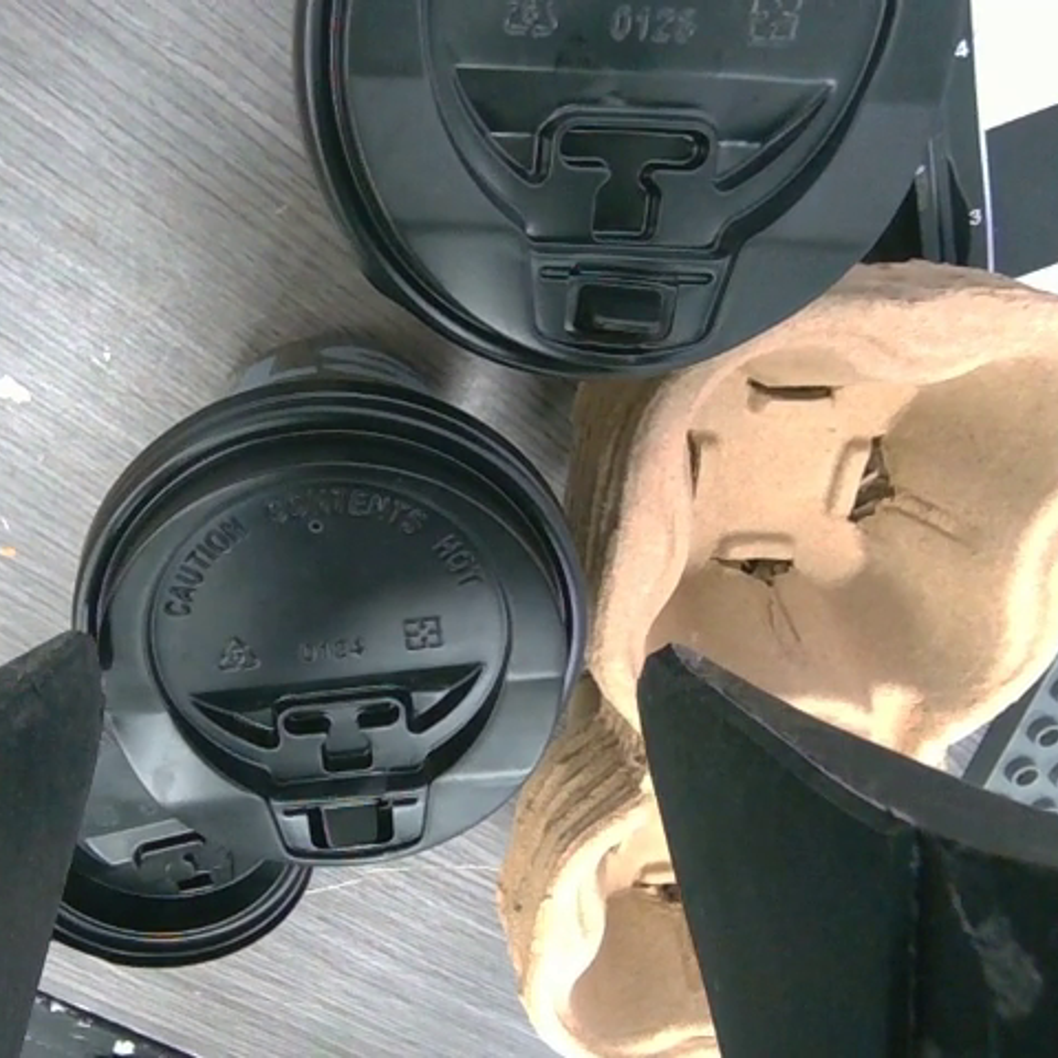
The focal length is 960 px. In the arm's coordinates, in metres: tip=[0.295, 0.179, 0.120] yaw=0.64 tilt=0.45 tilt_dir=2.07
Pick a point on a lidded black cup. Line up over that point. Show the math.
Lidded black cup: pixel (327, 616)
Going straight down, the gripper lands at: (365, 629)
Offset right in the picture ≈ -0.006 m
Offset up in the picture ≈ 0.003 m
Picture right, in the arm's axes = (cos(yaw), sin(yaw)) = (cos(0.64), sin(0.64)) = (0.802, 0.597)
Picture up, in the arm's axes = (-sin(yaw), cos(yaw)) = (-0.597, 0.802)
Move = offset right × picture right + offset up × picture up = -0.006 × (0.802, 0.597) + 0.003 × (-0.597, 0.802) = (-0.007, -0.001) m
Target = tip + move = (0.295, 0.179) + (-0.007, -0.001) = (0.288, 0.178) m
Length of the move = √((-0.007)² + (-0.001)²) = 0.007 m
Lined up already (within 0.02 m)? 0.007 < 0.02, so yes
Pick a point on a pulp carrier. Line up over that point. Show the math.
Pulp carrier: pixel (876, 486)
Going straight down, the gripper lands at: (365, 629)
Offset right in the picture ≈ 0.124 m
Offset up in the picture ≈ -0.003 m
Picture right, in the arm's axes = (cos(yaw), sin(yaw)) = (cos(0.64), sin(0.64)) = (0.802, 0.597)
Picture up, in the arm's axes = (-sin(yaw), cos(yaw)) = (-0.597, 0.802)
Move = offset right × picture right + offset up × picture up = 0.124 × (0.802, 0.597) + (-0.003) × (-0.597, 0.802) = (0.101, 0.072) m
Target = tip + move = (0.295, 0.179) + (0.101, 0.072) = (0.396, 0.251) m
Length of the move = √(0.101² + 0.072²) = 0.124 m
Lined up already (within 0.02 m)? 0.124 ≥ 0.02, so no
